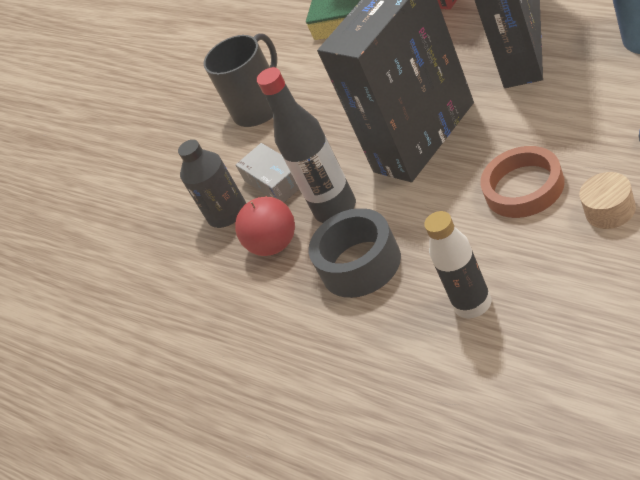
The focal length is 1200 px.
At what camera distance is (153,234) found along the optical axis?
5.518ft

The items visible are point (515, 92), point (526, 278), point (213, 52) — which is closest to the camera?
point (526, 278)

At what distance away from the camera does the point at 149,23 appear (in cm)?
207.4

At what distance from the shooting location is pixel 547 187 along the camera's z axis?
1435 mm

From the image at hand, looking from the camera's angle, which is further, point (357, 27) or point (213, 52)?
point (213, 52)

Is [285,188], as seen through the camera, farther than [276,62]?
No

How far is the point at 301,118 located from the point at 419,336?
30.4 cm

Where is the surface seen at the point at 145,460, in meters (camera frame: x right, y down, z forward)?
(-0.205, 0.259, 1.405)

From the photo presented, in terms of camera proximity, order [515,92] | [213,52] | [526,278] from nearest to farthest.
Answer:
1. [526,278]
2. [515,92]
3. [213,52]

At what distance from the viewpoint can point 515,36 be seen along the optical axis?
61.23 inches

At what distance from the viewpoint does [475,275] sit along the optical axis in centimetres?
133.5

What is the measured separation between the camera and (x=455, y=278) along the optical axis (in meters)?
1.325

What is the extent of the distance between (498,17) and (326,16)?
36.5 centimetres

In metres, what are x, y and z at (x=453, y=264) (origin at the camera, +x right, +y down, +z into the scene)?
(0.146, 0.027, 1.309)

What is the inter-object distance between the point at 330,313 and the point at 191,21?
76.9 centimetres

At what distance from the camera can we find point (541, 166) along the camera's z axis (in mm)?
1494

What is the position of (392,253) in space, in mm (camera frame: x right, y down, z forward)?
(88, 16, 1452)

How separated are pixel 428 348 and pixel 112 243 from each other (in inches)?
21.62

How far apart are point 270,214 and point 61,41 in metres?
0.808

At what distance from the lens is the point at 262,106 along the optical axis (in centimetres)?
174.6

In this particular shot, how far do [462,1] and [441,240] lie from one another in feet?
2.019

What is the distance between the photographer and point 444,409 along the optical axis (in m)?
1.300

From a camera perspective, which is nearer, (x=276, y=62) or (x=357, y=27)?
(x=357, y=27)
